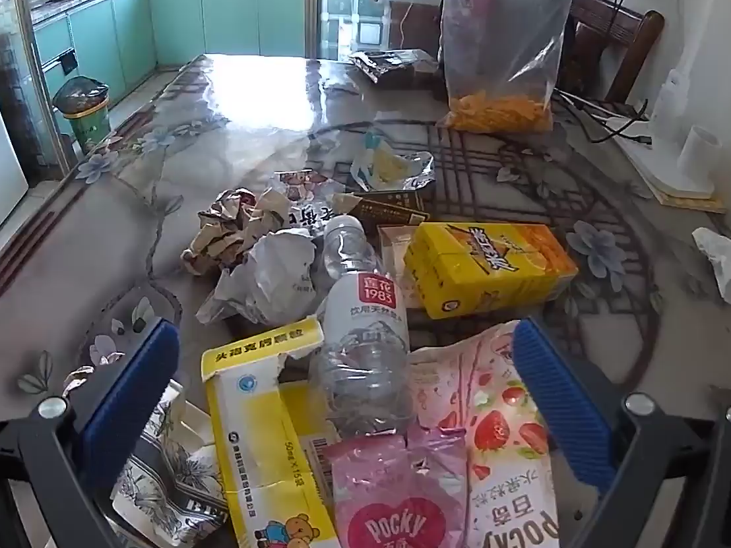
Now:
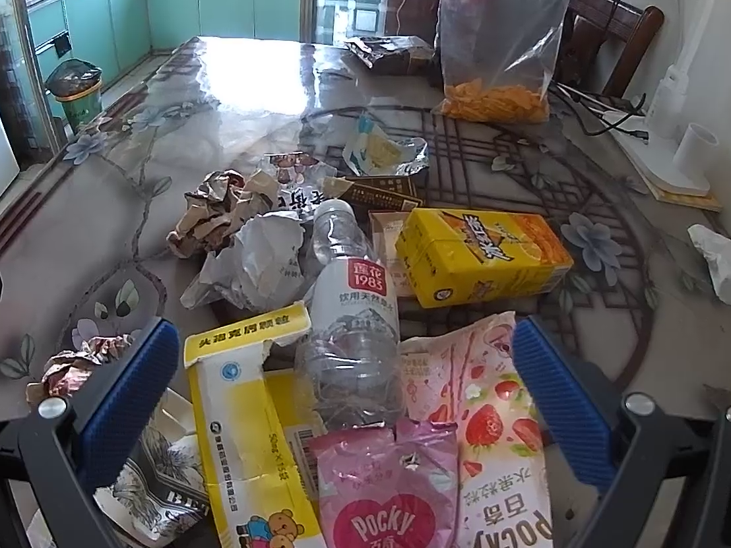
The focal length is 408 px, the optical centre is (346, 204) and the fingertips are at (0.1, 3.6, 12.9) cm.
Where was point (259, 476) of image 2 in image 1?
[276, 483]
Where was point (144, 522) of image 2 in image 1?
[165, 529]
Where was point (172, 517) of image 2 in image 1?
[192, 525]
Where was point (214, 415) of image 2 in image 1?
[232, 425]
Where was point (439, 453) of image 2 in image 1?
[449, 457]
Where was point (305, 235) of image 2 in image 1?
[316, 251]
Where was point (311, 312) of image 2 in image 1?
[323, 325]
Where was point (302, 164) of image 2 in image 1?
[311, 182]
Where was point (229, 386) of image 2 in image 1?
[246, 397]
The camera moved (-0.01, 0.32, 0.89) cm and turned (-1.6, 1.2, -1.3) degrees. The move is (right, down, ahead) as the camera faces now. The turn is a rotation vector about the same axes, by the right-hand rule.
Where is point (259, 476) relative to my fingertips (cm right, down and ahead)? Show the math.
Same point in image 1: (276, 483)
Lens distortion: too large to triangulate
Depth ≈ 14.7 cm
Right of the camera ≈ -3.8 cm
Down from the camera ≈ 12.0 cm
Offset = (right, down, depth) - fingertips = (-3.8, 12.0, 14.7) - (0.1, 3.6, 12.9) = (-3.9, 8.4, 1.8) cm
Between the fingers? no
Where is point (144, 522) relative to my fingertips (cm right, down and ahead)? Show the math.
Same point in image 1: (165, 529)
Lens distortion: noticeable, but triangulation still works here
Corrected for the turn = (165, 529) rotated by (1.6, -1.2, 1.3) degrees = (152, 510)
Shift in y = 510 - 522 = -12 px
Pixels from centre = 510 - 204 = 306 px
Depth = (focal length × move down - pixels from centre × move ahead) / shift = (408 × 0.32 - 306 × 0.89) / (-12) = (130.56 - 272.34) / (-12) = -141.78 / (-12) = 11.8 cm
Right of the camera ≈ -8.7 cm
Down from the camera ≈ 13.7 cm
Offset = (right, down, depth) - fingertips = (-8.7, 13.7, 11.8) - (0.1, 3.6, 12.9) = (-8.8, 10.1, -1.1) cm
Between the fingers? no
